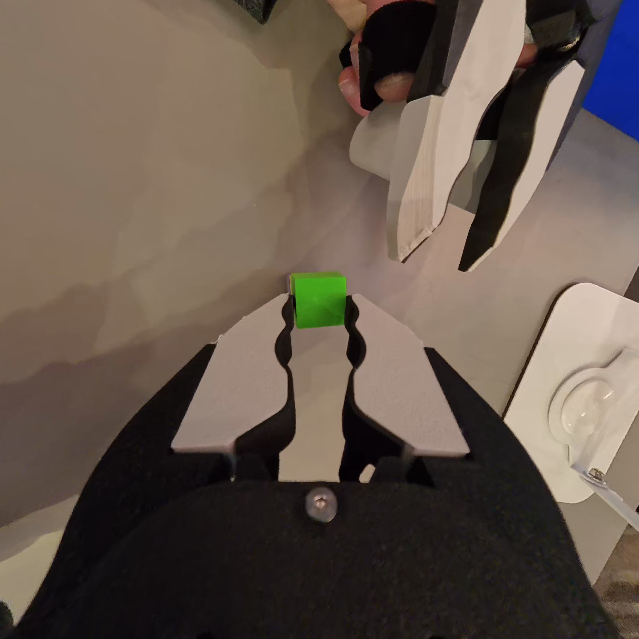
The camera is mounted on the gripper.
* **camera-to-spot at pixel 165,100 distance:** 0.166 m
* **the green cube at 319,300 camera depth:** 0.131 m
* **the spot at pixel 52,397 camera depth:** 0.188 m
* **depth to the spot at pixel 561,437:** 0.276 m
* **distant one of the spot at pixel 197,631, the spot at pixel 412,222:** The spot at pixel 412,222
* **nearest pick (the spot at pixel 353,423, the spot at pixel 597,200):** The spot at pixel 353,423
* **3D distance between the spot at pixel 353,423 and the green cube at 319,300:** 0.070 m
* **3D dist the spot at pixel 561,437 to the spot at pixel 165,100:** 0.444 m
